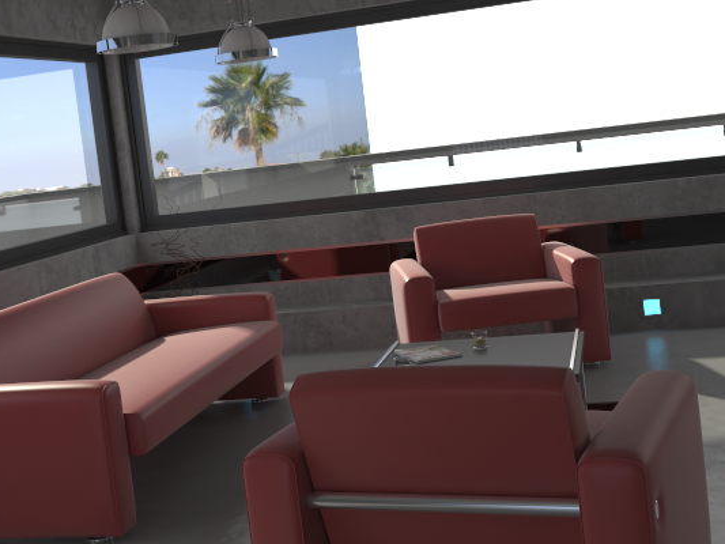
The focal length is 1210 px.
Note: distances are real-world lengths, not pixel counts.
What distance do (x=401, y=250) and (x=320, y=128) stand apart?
1139 millimetres

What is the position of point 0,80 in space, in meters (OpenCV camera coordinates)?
(-2.39, -1.26, 7.75)

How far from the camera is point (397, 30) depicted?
29.5 feet

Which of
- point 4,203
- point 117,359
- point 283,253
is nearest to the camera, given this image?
point 117,359

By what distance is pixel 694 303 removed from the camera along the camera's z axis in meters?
8.30

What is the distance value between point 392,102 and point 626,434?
6.02 m

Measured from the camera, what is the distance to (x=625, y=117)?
878cm

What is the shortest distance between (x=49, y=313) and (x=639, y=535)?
3827 millimetres

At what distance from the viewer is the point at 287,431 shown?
3725 mm

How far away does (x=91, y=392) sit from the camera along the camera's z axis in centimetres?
484

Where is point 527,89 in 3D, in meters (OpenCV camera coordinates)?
(1.19, -1.33, 8.88)

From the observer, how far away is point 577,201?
8.73 metres

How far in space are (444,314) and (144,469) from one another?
2.07 meters

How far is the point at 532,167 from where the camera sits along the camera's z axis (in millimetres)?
8945

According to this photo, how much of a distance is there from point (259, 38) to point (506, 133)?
7.90ft

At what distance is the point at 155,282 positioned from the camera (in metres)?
9.45

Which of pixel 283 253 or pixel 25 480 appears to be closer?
pixel 25 480

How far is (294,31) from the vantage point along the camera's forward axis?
9094 mm

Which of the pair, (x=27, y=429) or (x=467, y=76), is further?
(x=467, y=76)

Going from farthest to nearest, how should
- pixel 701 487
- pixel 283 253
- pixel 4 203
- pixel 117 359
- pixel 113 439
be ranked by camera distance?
pixel 283 253 > pixel 4 203 > pixel 117 359 > pixel 113 439 > pixel 701 487

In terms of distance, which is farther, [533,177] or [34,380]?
[533,177]

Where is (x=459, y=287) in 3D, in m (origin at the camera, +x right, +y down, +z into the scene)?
(0.61, 0.10, 7.80)

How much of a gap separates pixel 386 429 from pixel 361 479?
21 centimetres
